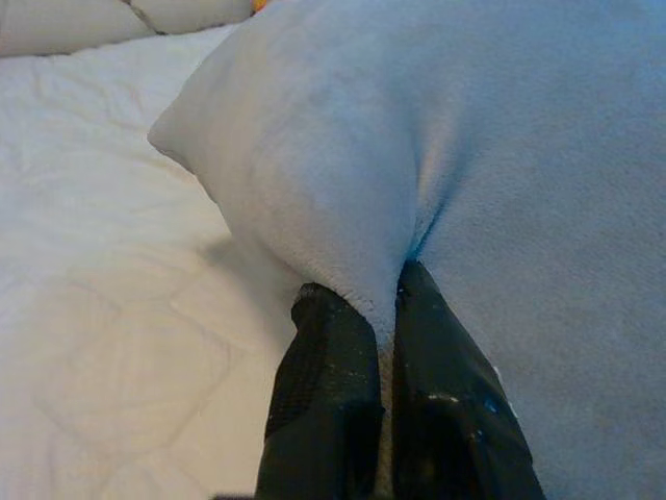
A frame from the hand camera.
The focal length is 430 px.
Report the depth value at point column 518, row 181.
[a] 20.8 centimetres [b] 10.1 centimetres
b

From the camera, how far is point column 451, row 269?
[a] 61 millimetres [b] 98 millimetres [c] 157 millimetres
b

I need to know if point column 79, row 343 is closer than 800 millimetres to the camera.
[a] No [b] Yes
b

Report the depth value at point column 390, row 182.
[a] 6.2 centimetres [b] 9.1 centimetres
b

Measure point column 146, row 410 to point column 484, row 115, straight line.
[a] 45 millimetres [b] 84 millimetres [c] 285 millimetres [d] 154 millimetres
c

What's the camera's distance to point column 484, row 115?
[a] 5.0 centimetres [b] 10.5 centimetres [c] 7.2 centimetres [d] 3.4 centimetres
b

